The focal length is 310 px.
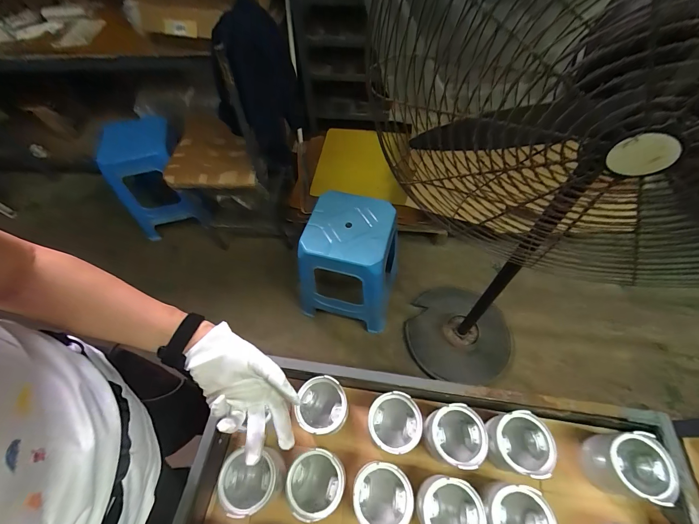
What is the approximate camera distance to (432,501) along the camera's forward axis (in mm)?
439

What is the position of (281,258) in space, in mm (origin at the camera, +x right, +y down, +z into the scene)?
(-319, -18, 1450)

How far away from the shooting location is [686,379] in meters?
1.163

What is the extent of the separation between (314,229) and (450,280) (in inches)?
29.71

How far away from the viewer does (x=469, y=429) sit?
0.490m

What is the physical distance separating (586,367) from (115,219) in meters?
2.460

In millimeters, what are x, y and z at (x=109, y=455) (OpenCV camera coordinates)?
(-239, 192, 306)

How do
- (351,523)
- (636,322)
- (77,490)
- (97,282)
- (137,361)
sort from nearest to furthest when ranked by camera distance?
(77,490)
(97,282)
(351,523)
(137,361)
(636,322)

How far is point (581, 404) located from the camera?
1.683 ft

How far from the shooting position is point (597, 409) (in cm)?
50.7

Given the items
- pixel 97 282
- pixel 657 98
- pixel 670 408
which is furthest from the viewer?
pixel 670 408

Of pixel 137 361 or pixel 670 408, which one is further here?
pixel 670 408

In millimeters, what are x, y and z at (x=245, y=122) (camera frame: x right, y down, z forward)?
(-298, -398, 882)

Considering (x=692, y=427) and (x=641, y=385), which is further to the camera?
(x=641, y=385)

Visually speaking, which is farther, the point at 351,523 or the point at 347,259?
the point at 347,259

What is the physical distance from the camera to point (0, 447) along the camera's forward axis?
194mm

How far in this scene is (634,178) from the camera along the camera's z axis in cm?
36.2

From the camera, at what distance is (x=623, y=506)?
49.1 centimetres

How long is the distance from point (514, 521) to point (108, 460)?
53.9 centimetres

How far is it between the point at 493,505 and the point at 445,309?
2.841 ft

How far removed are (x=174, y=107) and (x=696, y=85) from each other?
60.72 inches

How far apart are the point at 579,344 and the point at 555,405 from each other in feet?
2.997

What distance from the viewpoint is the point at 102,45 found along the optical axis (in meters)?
1.202
